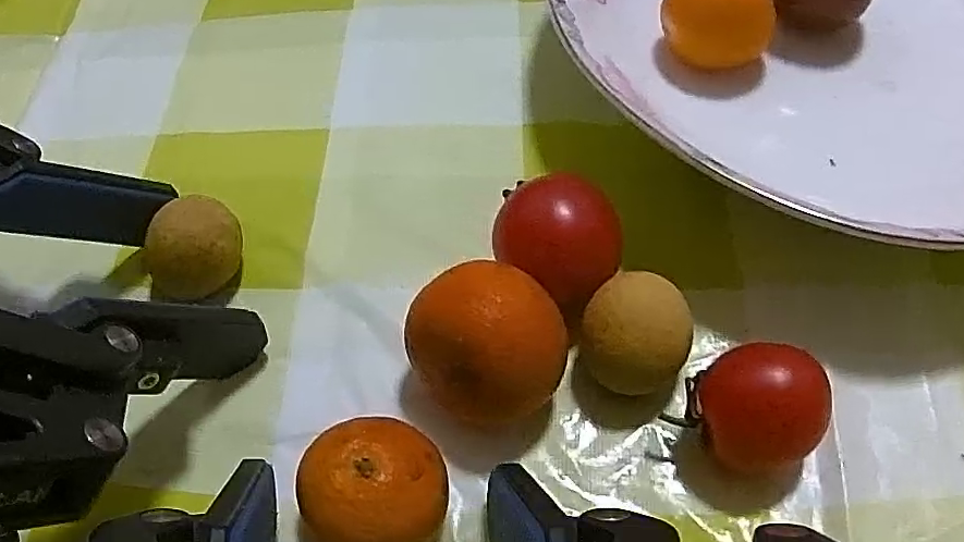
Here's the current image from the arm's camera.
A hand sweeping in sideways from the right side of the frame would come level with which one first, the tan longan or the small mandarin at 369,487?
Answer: the tan longan
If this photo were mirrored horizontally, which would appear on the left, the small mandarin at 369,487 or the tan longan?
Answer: the tan longan
